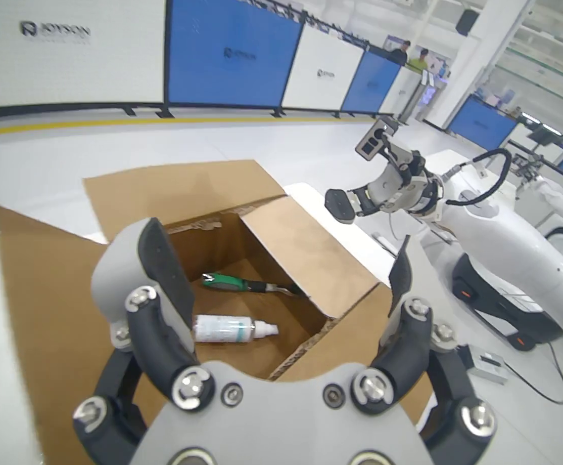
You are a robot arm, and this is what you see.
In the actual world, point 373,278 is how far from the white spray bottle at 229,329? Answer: 0.24 metres
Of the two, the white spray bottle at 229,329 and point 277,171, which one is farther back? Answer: point 277,171
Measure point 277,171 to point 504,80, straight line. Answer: 5.60 metres
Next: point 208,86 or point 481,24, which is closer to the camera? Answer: point 208,86
